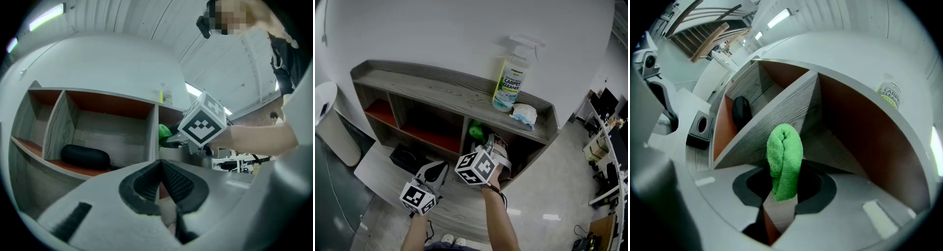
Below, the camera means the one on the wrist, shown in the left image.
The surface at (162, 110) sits 26 cm from the camera.
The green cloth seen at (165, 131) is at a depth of 23 cm.
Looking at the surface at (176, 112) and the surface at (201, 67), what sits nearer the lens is the surface at (176, 112).
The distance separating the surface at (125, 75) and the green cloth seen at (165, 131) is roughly 41 cm.
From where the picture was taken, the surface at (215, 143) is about 14 cm away.
